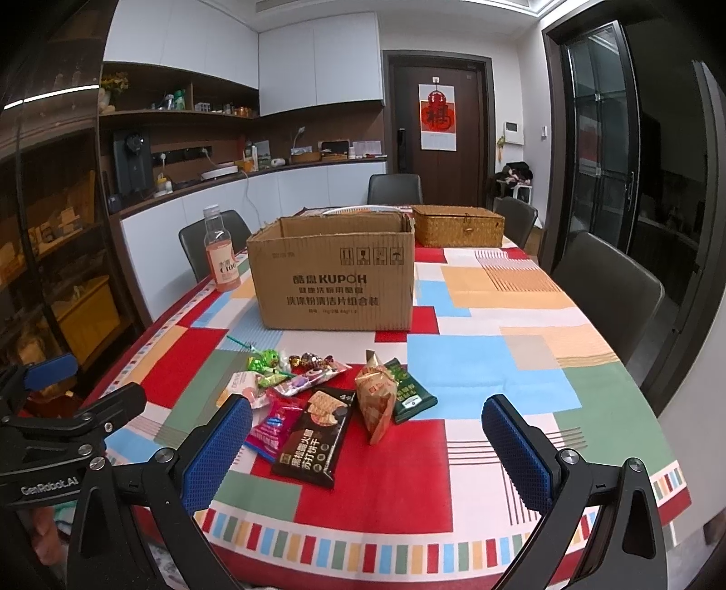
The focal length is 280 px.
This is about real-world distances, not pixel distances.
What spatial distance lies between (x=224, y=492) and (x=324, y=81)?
239.8 cm

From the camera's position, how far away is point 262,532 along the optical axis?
0.559 ft

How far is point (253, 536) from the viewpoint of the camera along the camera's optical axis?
0.545 ft

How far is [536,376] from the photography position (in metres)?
0.311

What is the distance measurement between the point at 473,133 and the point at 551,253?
1311 mm

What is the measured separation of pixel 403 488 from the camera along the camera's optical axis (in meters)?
0.210

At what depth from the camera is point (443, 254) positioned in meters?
0.684

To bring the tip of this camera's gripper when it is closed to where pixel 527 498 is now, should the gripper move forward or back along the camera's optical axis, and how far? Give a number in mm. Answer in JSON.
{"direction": "back", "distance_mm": 67}

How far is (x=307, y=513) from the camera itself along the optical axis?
0.623ft

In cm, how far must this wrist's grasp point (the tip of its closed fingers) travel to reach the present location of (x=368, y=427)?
14.9

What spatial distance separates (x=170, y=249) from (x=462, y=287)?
1198 millimetres

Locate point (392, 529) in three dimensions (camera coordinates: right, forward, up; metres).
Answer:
(0.021, 0.177, -0.176)

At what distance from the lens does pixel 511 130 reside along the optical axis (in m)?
1.840

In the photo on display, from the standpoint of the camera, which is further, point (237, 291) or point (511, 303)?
point (237, 291)

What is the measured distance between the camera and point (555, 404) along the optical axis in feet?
0.880

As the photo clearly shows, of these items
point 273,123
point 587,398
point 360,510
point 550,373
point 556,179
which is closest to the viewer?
point 360,510

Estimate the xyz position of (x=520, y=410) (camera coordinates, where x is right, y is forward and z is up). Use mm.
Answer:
(174, 270, -111)

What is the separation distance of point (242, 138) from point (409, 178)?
160.4cm

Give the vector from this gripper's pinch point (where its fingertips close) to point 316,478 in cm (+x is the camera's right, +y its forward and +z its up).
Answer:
(-4.5, 8.5, -11.0)

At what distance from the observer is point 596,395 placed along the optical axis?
264 millimetres

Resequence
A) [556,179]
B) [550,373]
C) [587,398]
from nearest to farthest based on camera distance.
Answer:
[587,398], [550,373], [556,179]

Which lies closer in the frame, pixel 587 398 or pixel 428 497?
pixel 428 497

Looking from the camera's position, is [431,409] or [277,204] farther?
[277,204]

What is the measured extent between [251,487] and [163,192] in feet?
5.348

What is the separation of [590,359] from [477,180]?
8.215 ft

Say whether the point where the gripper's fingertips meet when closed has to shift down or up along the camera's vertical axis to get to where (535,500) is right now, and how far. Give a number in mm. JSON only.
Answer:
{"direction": "down", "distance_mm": 19}

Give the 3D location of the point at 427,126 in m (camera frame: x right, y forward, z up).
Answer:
(0.553, 2.103, 1.694)
